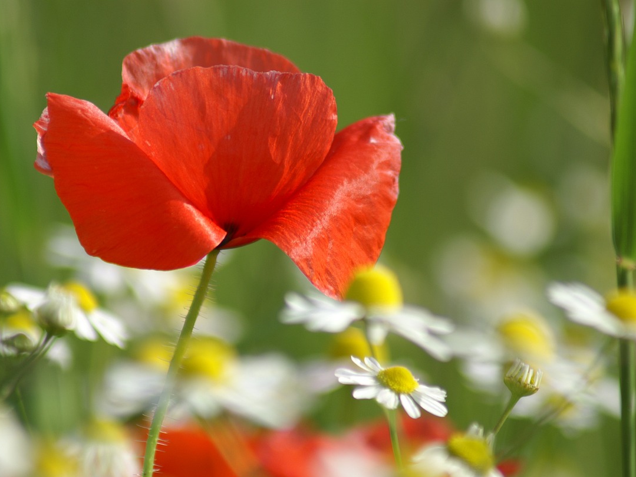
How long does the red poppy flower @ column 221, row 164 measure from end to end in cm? 6.3 centimeters
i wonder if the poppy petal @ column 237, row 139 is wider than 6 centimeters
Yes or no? no
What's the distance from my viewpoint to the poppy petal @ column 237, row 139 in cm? 21.6 centimeters
